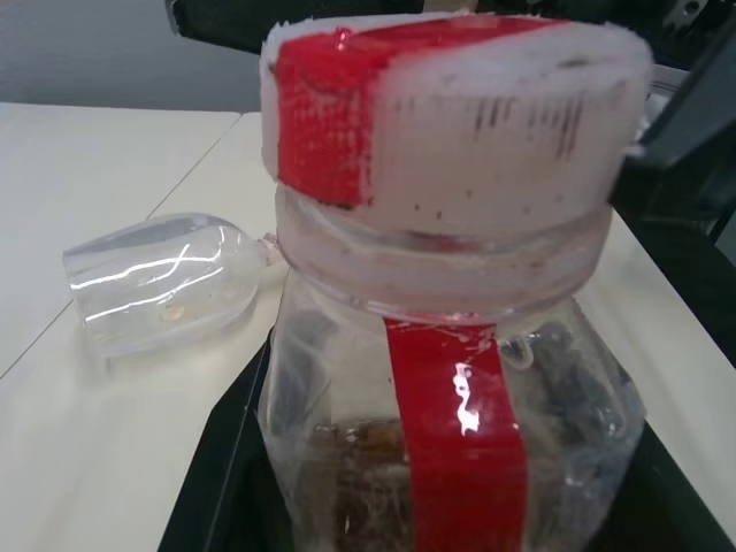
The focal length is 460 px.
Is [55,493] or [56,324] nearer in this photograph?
[55,493]

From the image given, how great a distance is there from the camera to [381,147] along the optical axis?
0.070 m

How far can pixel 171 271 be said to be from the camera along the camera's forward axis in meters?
0.226

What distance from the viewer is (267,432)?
6.3 cm

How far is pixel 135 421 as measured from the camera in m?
0.217

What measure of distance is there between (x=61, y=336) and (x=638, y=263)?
15.08 inches

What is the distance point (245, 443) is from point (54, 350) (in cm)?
24.8

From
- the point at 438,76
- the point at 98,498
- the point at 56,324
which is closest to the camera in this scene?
the point at 438,76

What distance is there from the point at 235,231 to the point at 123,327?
0.073 metres

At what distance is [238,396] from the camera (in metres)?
0.070

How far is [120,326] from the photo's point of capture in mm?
221

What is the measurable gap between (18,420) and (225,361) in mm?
99

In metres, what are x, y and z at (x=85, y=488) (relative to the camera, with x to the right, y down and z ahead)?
(-0.121, 0.090, 0.191)

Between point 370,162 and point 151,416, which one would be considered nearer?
point 370,162

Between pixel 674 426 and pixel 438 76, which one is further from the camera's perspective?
pixel 674 426

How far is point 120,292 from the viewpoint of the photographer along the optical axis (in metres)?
0.218

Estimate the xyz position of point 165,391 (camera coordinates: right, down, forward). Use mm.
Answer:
(-105, 59, 231)

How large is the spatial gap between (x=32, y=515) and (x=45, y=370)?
8.4 centimetres

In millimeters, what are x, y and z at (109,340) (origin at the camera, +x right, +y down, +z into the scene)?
(-128, 32, 221)

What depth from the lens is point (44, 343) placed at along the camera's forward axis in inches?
10.02

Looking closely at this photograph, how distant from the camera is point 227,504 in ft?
0.182

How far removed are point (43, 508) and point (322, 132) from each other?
20.6cm

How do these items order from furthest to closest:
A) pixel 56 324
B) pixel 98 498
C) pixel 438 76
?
1. pixel 56 324
2. pixel 98 498
3. pixel 438 76
